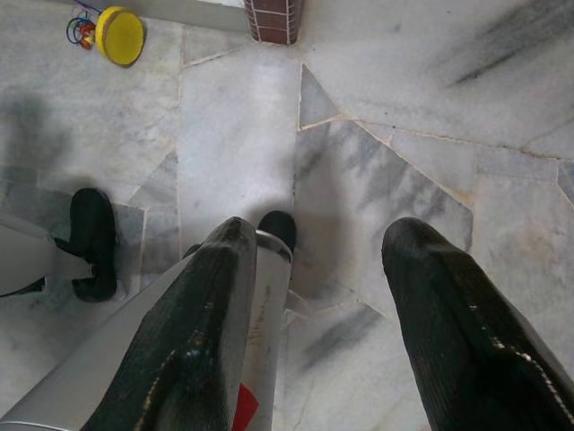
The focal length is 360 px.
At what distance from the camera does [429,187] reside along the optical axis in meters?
0.635

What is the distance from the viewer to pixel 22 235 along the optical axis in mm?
397

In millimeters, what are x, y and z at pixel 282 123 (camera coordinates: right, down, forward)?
(-7, -152, 636)

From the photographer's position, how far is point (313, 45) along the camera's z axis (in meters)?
0.626

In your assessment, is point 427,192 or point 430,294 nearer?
point 430,294

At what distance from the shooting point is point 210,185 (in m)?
0.645

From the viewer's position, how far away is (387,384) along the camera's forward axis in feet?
2.128

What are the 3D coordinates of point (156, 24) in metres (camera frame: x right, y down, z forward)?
(-0.225, -0.322, 0.632)

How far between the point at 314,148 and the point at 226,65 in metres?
0.209

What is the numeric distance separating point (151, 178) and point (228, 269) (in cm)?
62.3

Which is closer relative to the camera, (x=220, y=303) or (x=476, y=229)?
(x=220, y=303)

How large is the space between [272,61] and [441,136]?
1.047 feet

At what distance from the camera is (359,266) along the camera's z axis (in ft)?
2.113

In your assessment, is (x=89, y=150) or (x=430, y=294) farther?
(x=89, y=150)

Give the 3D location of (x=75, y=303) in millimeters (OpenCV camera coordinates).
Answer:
(-381, 168, 661)

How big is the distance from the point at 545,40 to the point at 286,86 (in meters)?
0.439

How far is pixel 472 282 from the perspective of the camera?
67 mm

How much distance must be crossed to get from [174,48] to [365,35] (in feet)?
1.081

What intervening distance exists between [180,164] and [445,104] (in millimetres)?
470

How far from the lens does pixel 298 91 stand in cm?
63.2

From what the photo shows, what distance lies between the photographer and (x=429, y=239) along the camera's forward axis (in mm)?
84
